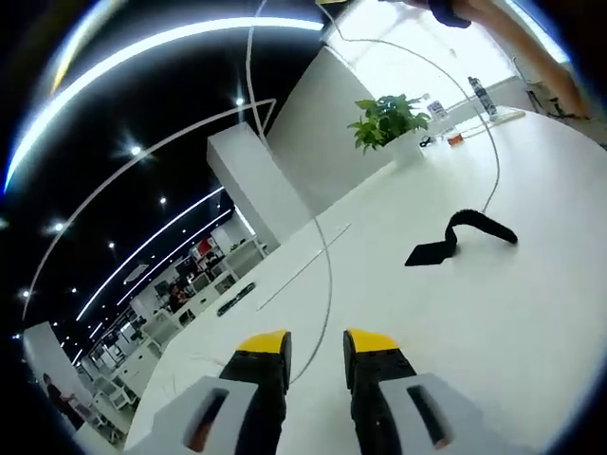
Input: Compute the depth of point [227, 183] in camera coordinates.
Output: 9.4 ft
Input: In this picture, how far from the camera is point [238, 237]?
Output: 15.6 ft
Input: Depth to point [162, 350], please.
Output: 4.9 ft
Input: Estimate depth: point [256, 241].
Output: 7.1 ft
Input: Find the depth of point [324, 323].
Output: 0.6 ft
